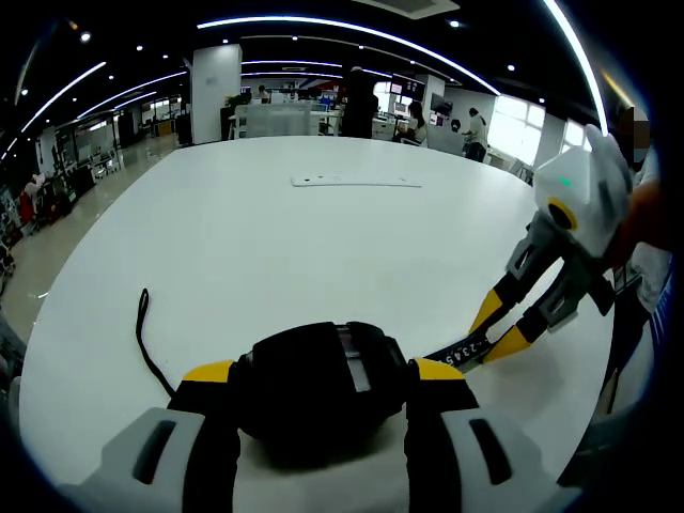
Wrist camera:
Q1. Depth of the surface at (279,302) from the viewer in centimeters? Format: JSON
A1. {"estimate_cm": 19.5}

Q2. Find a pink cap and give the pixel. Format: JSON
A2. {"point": null}

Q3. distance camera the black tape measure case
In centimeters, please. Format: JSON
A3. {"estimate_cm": 7.1}

